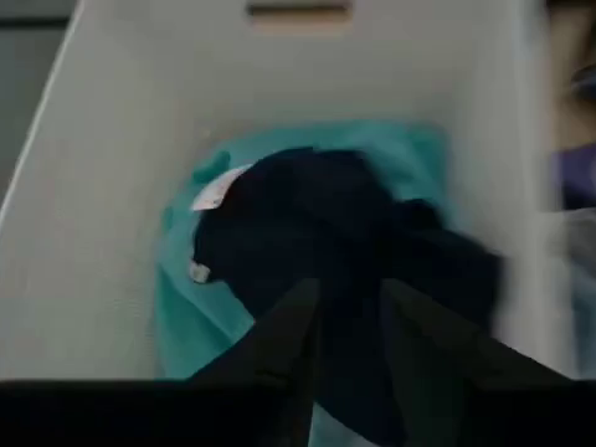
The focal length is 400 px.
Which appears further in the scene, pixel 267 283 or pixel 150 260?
pixel 150 260

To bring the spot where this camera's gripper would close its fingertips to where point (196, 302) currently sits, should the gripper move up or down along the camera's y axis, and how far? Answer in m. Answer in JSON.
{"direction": "down", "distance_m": 0.045}

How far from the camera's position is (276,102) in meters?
0.381

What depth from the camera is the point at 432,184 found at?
34.6cm

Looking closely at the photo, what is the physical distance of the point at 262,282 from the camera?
0.976 feet

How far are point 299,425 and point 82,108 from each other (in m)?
0.288

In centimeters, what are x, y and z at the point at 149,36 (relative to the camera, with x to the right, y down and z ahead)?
(-11.6, -14.7, 32.1)

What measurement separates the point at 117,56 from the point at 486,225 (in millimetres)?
299

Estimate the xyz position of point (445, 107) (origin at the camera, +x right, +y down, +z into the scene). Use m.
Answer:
(0.131, -0.104, 0.353)

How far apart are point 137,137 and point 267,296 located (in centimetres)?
17.3

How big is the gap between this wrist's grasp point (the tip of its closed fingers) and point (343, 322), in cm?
17.7

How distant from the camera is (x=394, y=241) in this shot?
0.948 feet

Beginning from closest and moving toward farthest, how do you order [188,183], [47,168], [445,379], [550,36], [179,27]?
[445,379], [47,168], [179,27], [188,183], [550,36]

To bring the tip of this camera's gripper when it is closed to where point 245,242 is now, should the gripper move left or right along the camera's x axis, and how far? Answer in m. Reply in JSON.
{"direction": "left", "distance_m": 0.055}

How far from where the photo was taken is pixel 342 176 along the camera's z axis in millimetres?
309

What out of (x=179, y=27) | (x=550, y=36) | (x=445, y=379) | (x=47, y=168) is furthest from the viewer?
(x=550, y=36)

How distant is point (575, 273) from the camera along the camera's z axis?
36.4cm

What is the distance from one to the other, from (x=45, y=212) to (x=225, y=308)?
147 mm

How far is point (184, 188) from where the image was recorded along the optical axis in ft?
1.282

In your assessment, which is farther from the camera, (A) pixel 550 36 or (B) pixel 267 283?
(A) pixel 550 36

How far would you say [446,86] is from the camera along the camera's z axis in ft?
1.096

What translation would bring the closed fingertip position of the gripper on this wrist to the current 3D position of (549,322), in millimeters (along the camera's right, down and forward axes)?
(103, 26, 73)

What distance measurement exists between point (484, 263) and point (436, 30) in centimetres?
17.3

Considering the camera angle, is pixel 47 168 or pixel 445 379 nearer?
pixel 445 379

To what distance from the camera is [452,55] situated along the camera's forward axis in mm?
306

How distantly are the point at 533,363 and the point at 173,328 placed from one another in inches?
12.89

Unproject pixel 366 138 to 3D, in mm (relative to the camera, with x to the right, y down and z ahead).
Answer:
(63, -78, 367)
